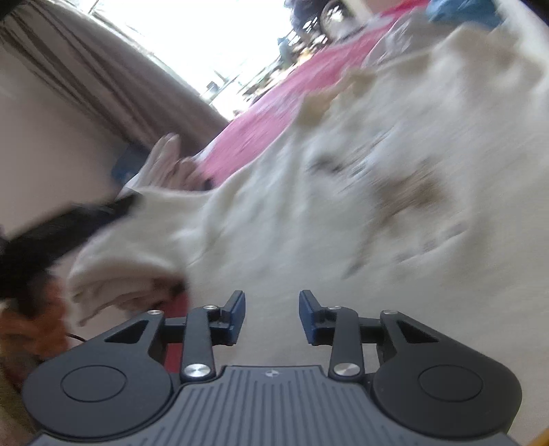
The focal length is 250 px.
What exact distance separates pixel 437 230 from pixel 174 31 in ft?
10.57

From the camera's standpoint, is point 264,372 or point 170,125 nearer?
point 264,372

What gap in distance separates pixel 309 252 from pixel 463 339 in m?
0.14

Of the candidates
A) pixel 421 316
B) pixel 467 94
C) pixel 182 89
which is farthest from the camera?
pixel 182 89

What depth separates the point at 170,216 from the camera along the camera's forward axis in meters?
0.37

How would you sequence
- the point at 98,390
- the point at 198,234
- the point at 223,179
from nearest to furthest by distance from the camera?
1. the point at 98,390
2. the point at 198,234
3. the point at 223,179

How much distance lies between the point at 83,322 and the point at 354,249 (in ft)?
1.50

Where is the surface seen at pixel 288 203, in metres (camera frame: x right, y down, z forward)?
(0.017, -0.035, 0.278)

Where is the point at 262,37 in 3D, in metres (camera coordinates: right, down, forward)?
(-0.125, -2.300, 2.319)

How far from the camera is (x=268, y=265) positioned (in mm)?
250

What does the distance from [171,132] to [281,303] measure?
158.3 centimetres

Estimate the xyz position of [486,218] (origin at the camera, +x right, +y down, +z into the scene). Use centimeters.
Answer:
(13.1, -1.1, 11.7)

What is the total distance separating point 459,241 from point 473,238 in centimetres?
1.0

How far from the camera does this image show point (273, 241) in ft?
0.86

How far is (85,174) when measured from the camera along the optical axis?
1.22m

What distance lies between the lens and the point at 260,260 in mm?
262

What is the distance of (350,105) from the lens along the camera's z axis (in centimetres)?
29.8

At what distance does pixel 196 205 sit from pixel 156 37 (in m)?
2.75

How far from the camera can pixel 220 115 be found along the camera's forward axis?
1.47 meters

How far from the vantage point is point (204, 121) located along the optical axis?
1466mm

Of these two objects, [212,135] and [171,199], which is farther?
[212,135]

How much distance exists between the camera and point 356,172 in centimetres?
22.7

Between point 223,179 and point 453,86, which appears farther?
point 223,179
